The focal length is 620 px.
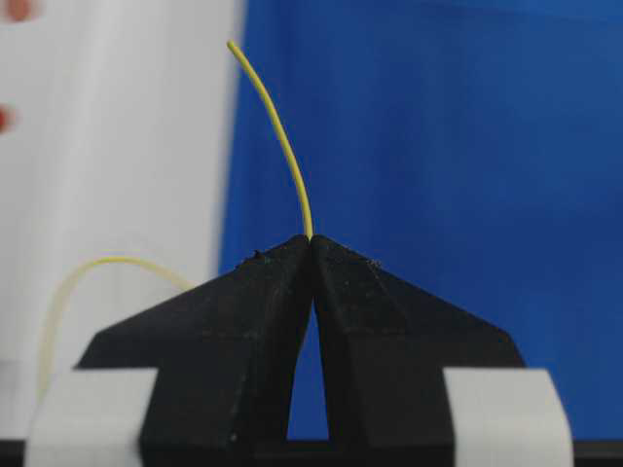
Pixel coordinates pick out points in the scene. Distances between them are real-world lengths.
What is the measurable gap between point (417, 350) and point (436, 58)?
310 mm

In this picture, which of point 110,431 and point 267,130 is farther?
point 267,130

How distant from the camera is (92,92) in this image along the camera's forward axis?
315 millimetres

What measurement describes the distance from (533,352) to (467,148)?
4.59 inches

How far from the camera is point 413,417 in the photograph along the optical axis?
0.065 meters

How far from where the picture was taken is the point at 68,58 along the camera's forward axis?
303 mm

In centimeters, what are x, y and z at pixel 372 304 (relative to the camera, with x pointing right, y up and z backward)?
(1.1, -1.1, -9.3)

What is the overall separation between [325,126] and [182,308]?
26.1 centimetres

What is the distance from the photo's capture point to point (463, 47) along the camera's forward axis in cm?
35.9

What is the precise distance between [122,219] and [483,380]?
0.832 feet

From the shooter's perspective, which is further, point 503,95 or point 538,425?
point 503,95

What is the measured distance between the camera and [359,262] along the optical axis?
124 millimetres

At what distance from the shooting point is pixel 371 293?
0.325 ft

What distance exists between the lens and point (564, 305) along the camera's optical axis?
1.106 feet

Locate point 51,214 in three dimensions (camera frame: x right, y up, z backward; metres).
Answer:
(-0.118, 0.007, -0.291)

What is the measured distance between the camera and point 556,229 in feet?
1.129

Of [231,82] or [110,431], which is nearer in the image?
[110,431]
